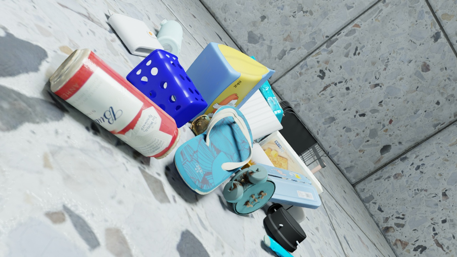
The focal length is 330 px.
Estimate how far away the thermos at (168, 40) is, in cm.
87.4
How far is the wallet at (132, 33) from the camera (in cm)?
72.1
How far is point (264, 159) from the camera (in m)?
0.806
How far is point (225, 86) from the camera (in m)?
0.698
